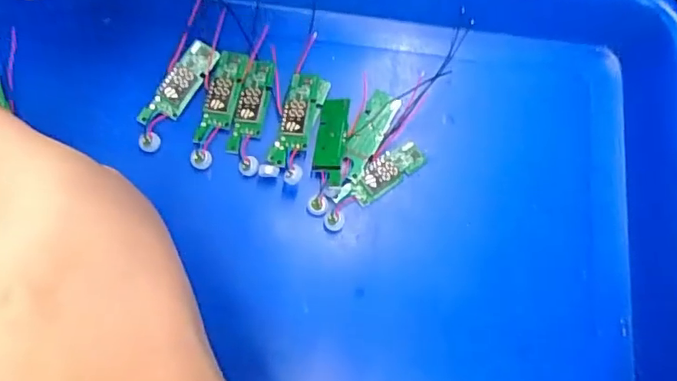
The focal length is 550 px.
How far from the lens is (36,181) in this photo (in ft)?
0.456

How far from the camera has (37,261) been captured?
5.13 inches

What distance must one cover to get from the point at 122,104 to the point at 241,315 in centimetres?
10.7

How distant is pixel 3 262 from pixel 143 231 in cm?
3.3

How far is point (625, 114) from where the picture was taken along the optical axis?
0.244m

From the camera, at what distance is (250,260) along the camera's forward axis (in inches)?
8.93

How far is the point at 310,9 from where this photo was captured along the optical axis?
246 millimetres

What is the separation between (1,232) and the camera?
0.131 metres

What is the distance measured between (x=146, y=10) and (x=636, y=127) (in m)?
0.223

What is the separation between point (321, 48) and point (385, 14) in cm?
3.3

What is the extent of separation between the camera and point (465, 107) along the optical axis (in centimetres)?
24.3

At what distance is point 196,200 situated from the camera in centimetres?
22.5

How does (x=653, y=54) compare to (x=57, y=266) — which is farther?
(x=653, y=54)

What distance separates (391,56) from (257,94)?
63 mm

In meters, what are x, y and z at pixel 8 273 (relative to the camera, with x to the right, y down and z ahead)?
(-0.077, 0.019, 0.128)

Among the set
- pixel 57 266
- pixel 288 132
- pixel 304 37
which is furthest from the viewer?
pixel 304 37

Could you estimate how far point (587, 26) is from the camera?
9.55 inches

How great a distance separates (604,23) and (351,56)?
0.111 metres

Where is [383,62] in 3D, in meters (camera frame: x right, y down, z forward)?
(0.020, -0.057, 0.245)

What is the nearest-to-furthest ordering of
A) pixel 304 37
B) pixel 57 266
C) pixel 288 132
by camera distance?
pixel 57 266, pixel 288 132, pixel 304 37

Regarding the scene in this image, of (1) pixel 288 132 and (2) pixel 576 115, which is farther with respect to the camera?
(2) pixel 576 115

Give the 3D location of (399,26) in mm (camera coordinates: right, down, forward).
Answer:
(28, -74, 248)

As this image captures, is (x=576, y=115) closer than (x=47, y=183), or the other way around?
(x=47, y=183)
